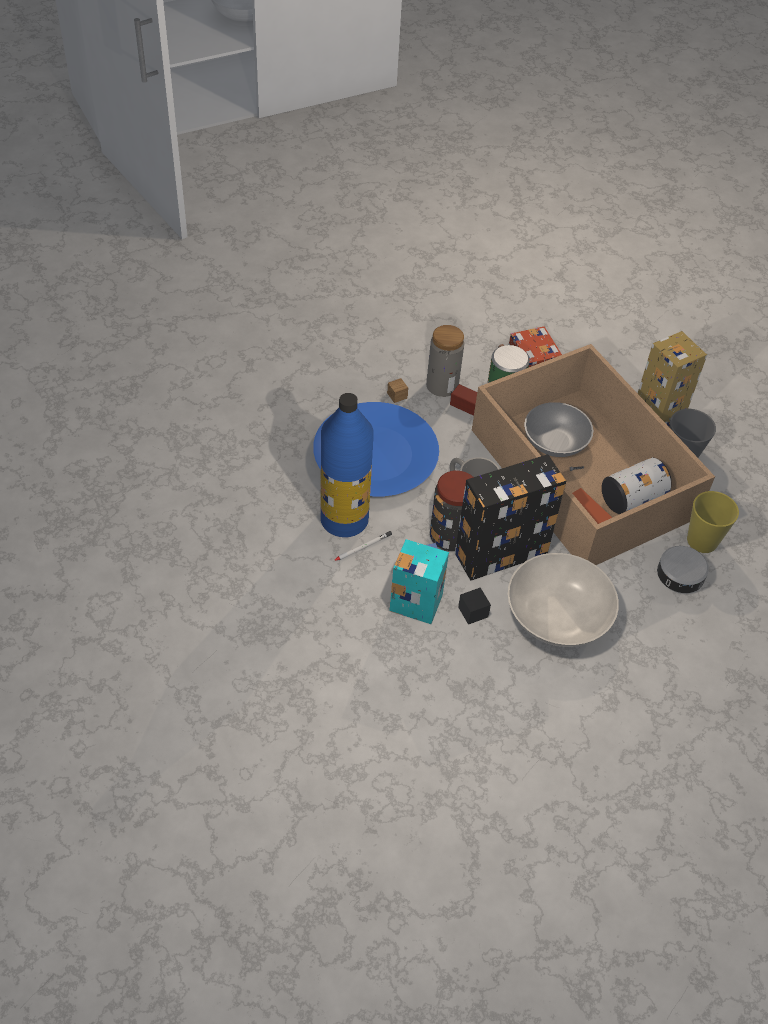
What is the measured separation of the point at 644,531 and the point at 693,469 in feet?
0.481

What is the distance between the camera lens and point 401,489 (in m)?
2.189

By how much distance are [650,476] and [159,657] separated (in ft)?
3.056

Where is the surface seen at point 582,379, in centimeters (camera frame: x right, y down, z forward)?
(39.6, -26.4, 236.6)

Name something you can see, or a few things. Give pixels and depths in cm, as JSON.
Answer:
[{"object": "box", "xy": [508, 516], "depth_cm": 197.9}]

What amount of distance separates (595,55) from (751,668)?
6.253 feet

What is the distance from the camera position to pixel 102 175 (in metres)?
2.762

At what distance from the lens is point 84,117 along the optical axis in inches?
114.27

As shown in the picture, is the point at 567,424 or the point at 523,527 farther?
the point at 567,424

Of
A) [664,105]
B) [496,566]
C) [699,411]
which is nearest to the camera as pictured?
[496,566]

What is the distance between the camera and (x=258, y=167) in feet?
9.217

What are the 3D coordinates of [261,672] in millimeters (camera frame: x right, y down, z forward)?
(-202, 264, 1954)

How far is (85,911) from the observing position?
5.564 feet

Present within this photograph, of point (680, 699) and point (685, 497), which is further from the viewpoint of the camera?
point (685, 497)

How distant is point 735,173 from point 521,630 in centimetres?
147.1

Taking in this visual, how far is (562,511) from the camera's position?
210.5 centimetres

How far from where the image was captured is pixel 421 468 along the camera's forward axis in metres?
2.229

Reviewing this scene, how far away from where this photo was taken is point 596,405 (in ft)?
7.726
